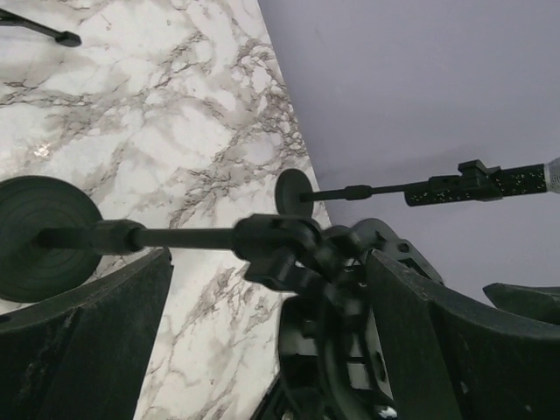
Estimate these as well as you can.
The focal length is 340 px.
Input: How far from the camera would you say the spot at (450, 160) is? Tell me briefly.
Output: The z-distance from the camera to the spot at (450, 160) is 61 cm.
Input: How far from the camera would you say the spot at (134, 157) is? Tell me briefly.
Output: The z-distance from the camera to the spot at (134, 157) is 38 cm.
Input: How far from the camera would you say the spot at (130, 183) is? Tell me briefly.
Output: The z-distance from the camera to the spot at (130, 183) is 38 cm.
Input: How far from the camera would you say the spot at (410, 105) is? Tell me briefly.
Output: The z-distance from the camera to the spot at (410, 105) is 60 cm.
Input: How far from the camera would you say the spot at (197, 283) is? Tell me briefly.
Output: The z-distance from the camera to the spot at (197, 283) is 44 cm.
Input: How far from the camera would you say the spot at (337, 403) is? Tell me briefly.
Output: The z-distance from the camera to the spot at (337, 403) is 13 cm.
